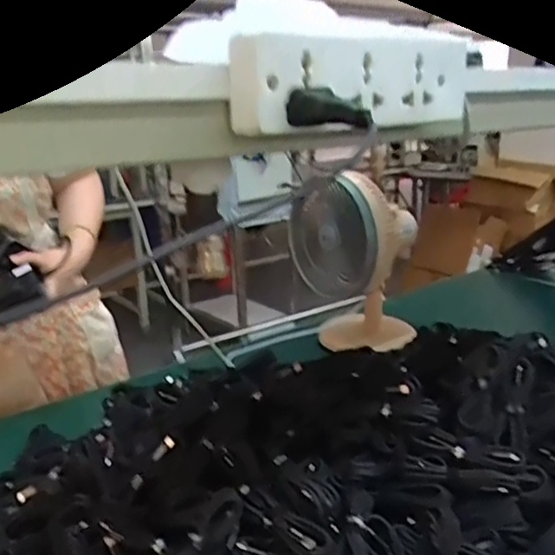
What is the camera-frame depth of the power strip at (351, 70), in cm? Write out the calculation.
Edge pixels: (229, 84), (464, 79)
Actual size across the line of sight: about 13.8 cm
Apparent size = sqrt((464 - 229)^2 + (84 - 79)^2) = 235 px
Focal length: about 600 px
Distance from the camera = focal length * actual size / apparent size = 600 * 13.8 / 235 = 35.2 cm
